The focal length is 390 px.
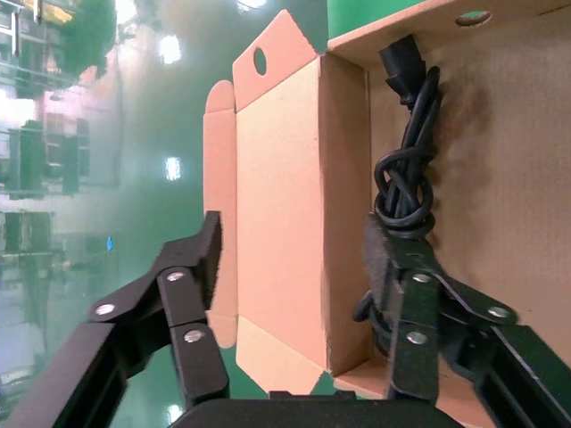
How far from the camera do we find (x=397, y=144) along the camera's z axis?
0.285 meters

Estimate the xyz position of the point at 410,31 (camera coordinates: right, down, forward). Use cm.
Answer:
(7.7, -11.2, 24.2)

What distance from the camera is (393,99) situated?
0.286 meters

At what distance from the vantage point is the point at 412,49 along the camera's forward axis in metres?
0.246

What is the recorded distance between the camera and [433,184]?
26.6cm

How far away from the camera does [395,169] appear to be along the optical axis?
0.858 feet

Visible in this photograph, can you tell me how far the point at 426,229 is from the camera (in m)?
0.258

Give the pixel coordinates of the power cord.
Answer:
[406, 177]

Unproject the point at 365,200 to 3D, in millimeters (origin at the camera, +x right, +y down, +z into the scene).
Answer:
(60, -10, 299)

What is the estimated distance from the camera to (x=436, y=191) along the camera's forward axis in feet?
0.866

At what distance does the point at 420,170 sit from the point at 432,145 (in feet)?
0.057

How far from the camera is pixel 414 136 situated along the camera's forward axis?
0.253m
